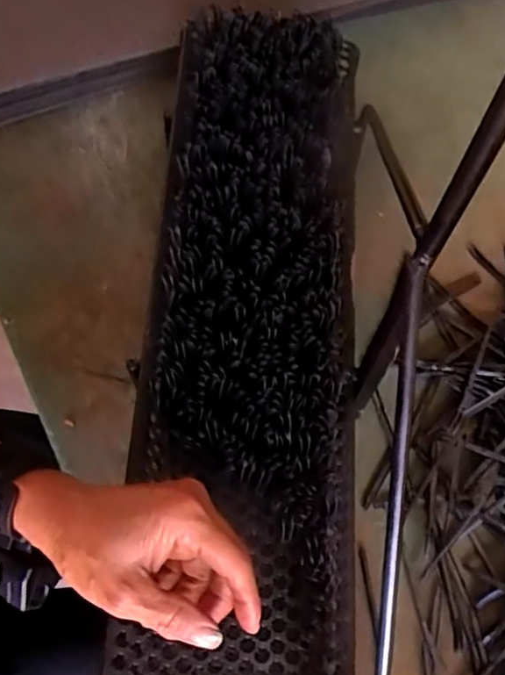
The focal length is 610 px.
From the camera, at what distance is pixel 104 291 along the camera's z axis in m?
0.513

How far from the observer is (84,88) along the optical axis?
0.587 metres

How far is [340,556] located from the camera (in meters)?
0.357

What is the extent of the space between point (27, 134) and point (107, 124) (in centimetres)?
7.0

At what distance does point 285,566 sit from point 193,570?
59 mm

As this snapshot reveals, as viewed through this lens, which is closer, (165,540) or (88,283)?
(165,540)

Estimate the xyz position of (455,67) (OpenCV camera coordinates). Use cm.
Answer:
(20.5, -26.7, 64.4)

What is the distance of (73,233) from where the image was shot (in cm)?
53.8

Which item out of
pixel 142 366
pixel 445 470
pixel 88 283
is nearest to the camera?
pixel 142 366

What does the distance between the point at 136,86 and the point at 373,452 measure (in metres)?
0.395

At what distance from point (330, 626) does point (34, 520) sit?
0.177 m

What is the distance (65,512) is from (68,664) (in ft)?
0.686

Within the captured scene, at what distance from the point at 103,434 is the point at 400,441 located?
0.262m

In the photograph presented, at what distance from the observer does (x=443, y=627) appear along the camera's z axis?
408 millimetres

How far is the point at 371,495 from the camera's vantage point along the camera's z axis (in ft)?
1.483

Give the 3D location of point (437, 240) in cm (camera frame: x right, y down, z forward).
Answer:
(7.7, -3.9, 25.9)

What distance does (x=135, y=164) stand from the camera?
0.569m

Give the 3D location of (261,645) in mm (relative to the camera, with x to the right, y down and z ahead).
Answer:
(5, 178, 331)

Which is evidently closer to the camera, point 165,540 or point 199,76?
point 165,540

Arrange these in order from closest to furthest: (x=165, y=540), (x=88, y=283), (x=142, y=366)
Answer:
(x=165, y=540)
(x=142, y=366)
(x=88, y=283)

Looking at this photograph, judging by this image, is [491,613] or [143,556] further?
[491,613]

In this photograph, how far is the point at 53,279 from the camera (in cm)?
51.7

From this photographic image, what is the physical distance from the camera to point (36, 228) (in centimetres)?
53.7
